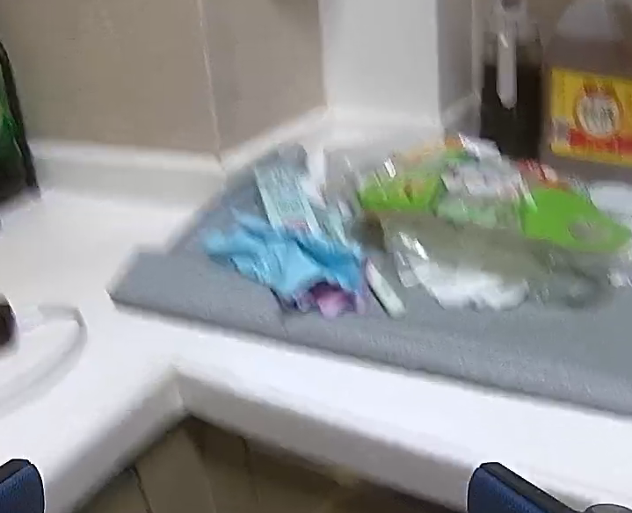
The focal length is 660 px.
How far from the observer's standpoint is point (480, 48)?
0.826m

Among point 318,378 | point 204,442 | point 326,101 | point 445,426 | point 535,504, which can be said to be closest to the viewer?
point 535,504

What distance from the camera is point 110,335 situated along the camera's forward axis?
47.9 cm

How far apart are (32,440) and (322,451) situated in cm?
18.4

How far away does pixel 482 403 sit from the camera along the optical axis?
386 mm

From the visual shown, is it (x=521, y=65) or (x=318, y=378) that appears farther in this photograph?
(x=521, y=65)

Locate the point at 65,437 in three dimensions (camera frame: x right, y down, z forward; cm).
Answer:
(-15.5, 11.2, 37.5)

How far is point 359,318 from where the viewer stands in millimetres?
449

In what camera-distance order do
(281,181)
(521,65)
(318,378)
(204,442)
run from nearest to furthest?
(318,378)
(204,442)
(281,181)
(521,65)

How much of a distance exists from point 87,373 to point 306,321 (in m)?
0.159

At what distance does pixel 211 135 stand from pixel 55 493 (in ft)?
1.286

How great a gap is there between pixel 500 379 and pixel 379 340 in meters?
0.084

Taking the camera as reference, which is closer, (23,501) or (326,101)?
(23,501)

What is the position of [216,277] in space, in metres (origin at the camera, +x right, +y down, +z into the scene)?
(-0.076, 0.015, 0.497)

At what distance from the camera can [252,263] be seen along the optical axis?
50.2cm

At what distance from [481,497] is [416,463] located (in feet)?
0.799

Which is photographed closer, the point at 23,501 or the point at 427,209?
the point at 23,501

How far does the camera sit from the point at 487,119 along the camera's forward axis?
76.9 centimetres

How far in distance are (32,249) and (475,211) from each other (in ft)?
1.446

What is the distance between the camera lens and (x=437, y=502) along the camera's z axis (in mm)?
368

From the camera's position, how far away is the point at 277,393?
0.408 meters

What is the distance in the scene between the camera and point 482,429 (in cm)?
36.6

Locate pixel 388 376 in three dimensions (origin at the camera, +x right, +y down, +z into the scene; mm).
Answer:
(47, 77, 416)
